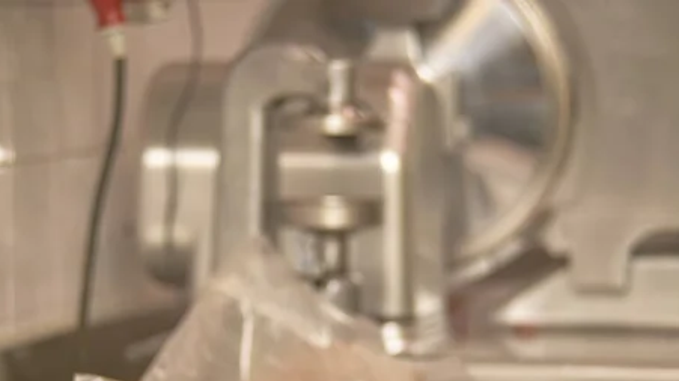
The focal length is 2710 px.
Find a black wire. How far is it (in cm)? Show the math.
Location: (100, 207)
Opposite edges: (76, 369), (124, 59)
Apparent span = √((124 - 76)² + (369 - 59)²) = 314 px
Actual span ≈ 34.8 cm
Distance = focal length × actual span / apparent span = 2710 × 34.8 / 314 = 300.3 cm
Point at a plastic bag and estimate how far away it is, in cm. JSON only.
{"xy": [265, 374], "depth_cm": 260.2}
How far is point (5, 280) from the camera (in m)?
2.88
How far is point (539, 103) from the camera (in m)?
3.29
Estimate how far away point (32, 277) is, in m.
2.96
